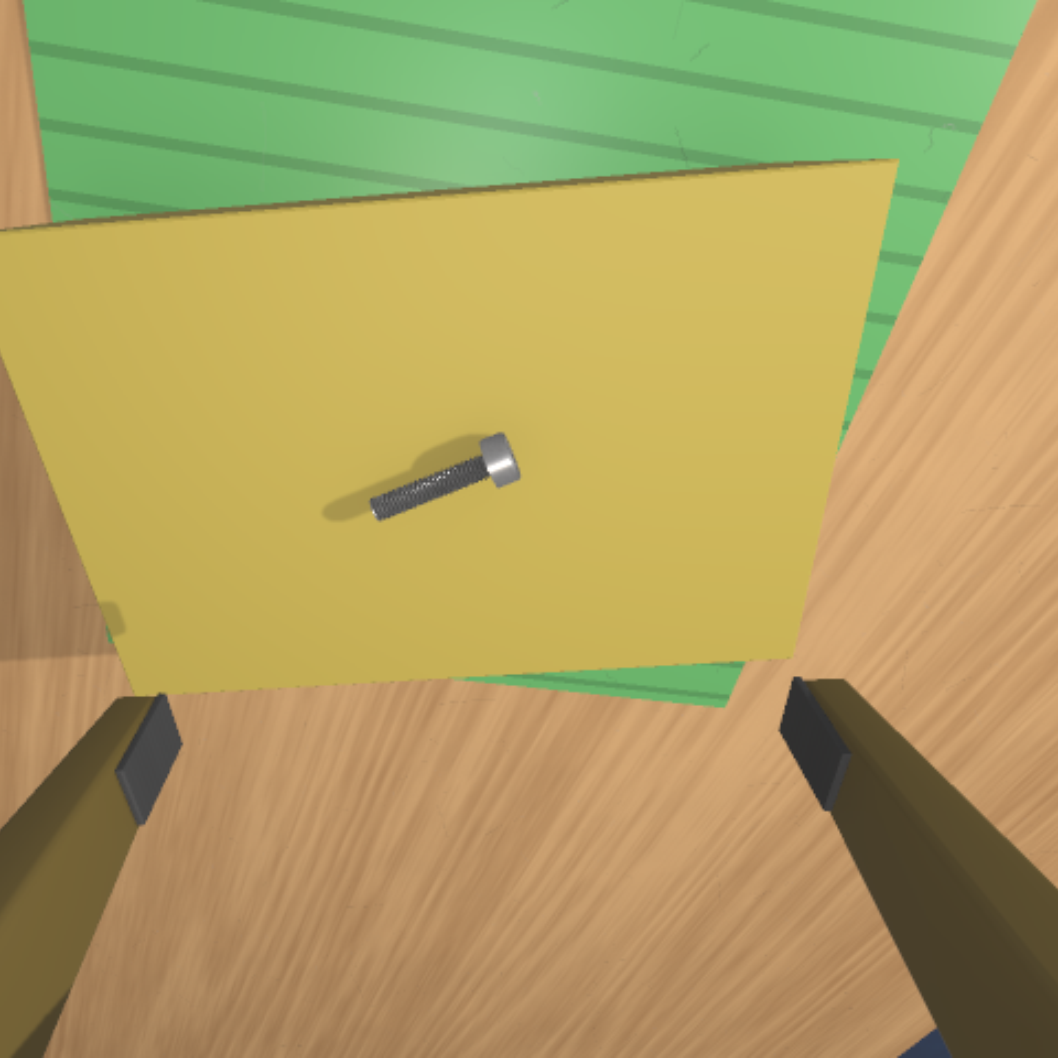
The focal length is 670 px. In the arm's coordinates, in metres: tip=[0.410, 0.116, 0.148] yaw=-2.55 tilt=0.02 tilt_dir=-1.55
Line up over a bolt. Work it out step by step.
Bolt: at (452, 479)
Spot straight below the gripper: (465, 477)
Gap right in the image ≈ -0.003 m
Gap up in the image ≈ -0.001 m
Image right, in the arm's axes = (cos(yaw), sin(yaw)) = (cos(-2.55), sin(-2.55)) = (-0.830, -0.558)
Image up, in the arm's axes = (-sin(yaw), cos(yaw)) = (0.558, -0.830)
Move = gap right × image right + gap up × image up = -0.003 × (-0.830, -0.558) + (-0.001) × (0.558, -0.830) = (0.002, 0.003) m
Target = tip + move = (0.410, 0.116) + (0.002, 0.003) = (0.412, 0.119) m
Distance to move = √(0.002² + 0.003²) = 0.004 m
Lined up to begin with (within 0.02 m)? 0.004 < 0.02, so yes
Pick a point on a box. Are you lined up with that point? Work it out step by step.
Box: at (393, 373)
Spot straight below the gripper: (465, 477)
Gap right in the image ≈ -0.020 m
Gap up in the image ≈ 0.028 m
Image right, in the arm's axes = (cos(yaw), sin(yaw)) = (cos(-2.55), sin(-2.55)) = (-0.830, -0.558)
Image up, in the arm's axes = (-sin(yaw), cos(yaw)) = (0.558, -0.830)
Move = gap right × image right + gap up × image up = -0.020 × (-0.830, -0.558) + 0.028 × (0.558, -0.830) = (0.032, -0.012) m
Target = tip + move = (0.410, 0.116) + (0.032, -0.012) = (0.442, 0.104) m
Distance to move = √(0.032² + (-0.012)²) = 0.034 m
Lined up (within 0.02 m)? 0.034 ≥ 0.02, so no
